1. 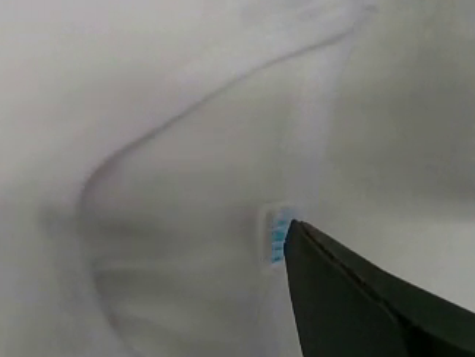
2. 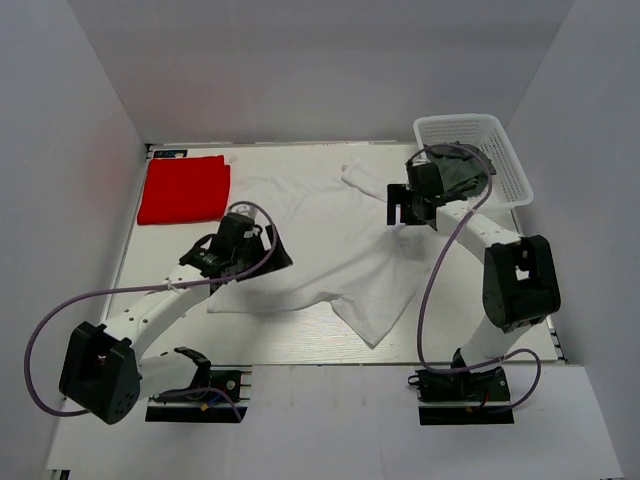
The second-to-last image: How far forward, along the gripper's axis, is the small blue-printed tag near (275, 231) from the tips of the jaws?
4.0 cm
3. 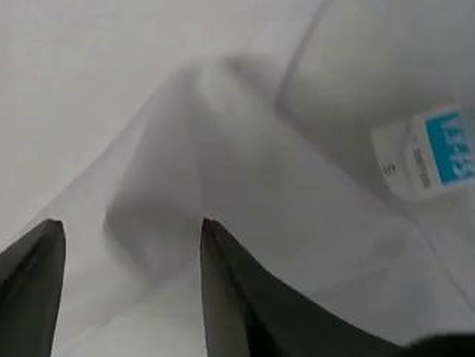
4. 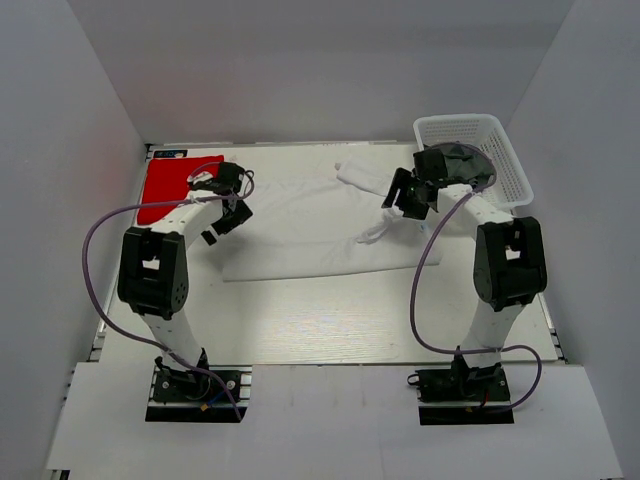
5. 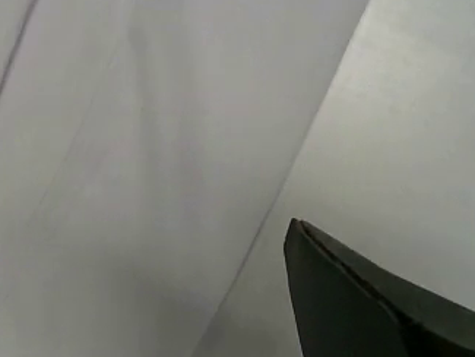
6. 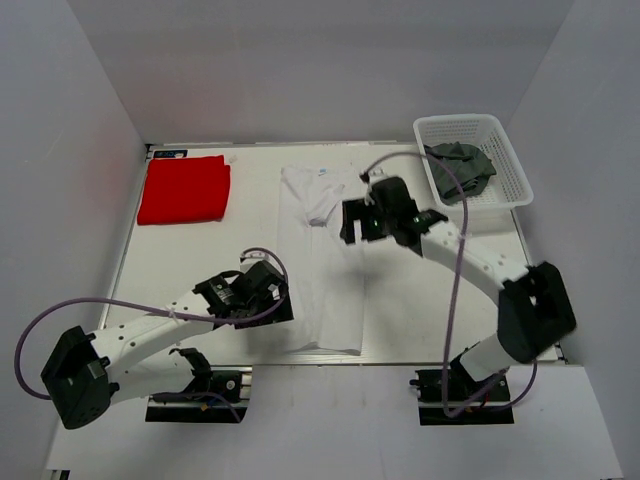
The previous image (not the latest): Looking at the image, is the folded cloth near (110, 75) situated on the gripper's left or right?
Left
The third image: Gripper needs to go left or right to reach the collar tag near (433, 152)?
Right
